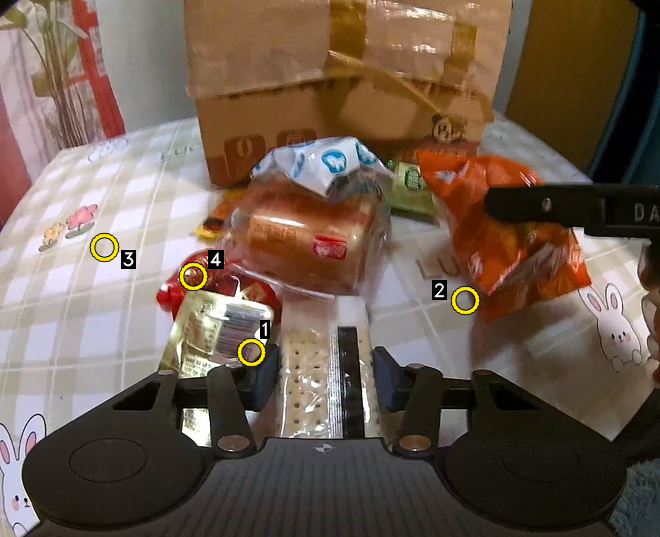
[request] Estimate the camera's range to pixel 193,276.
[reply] 0.190m from the camera.
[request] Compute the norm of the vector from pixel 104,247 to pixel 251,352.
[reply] It comes to 0.178m.
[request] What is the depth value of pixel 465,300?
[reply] About 0.199m.
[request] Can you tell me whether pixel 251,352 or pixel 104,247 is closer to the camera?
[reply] Pixel 251,352, by the look of it.
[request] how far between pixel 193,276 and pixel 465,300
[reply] 0.184m or so.
